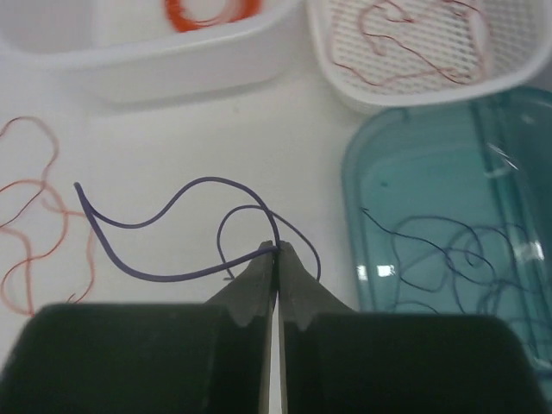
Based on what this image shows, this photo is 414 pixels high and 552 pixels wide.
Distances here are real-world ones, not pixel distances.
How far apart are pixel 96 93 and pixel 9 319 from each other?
0.327m

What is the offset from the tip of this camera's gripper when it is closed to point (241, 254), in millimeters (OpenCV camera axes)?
(-48, 44, 291)

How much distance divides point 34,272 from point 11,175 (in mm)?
150

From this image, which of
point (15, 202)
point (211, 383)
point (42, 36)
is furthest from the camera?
point (15, 202)

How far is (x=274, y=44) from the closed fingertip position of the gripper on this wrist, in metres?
0.277

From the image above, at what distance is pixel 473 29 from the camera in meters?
0.433

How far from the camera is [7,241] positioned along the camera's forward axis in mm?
470

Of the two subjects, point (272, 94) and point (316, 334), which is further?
point (272, 94)

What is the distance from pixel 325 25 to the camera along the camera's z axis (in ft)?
1.480

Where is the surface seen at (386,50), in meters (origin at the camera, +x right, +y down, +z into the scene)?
(0.139, -0.203, 0.439)

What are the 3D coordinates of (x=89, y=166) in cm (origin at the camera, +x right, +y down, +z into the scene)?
(-27.3, -5.8, 47.8)

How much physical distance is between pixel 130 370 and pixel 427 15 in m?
0.533

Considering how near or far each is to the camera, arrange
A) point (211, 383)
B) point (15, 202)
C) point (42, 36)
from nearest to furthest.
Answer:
point (211, 383)
point (42, 36)
point (15, 202)

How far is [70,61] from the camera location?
12.97 inches

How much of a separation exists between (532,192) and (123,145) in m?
0.537

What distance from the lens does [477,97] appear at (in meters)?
0.333

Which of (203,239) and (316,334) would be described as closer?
(316,334)

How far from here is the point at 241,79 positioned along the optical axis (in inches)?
17.18

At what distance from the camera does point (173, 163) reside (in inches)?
18.46

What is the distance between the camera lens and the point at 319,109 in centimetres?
46.5

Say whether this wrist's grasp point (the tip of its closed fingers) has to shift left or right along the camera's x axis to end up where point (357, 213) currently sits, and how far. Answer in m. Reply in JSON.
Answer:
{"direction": "right", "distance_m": 0.095}

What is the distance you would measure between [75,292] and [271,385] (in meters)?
0.462

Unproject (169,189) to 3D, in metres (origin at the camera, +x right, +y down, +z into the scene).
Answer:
(-0.152, -0.024, 0.463)

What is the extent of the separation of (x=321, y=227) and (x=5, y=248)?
44.3 cm

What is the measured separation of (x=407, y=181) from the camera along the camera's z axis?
0.422 meters

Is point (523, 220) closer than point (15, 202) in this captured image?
Yes

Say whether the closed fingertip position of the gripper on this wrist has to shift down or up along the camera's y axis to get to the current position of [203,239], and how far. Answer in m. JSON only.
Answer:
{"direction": "down", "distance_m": 0.026}
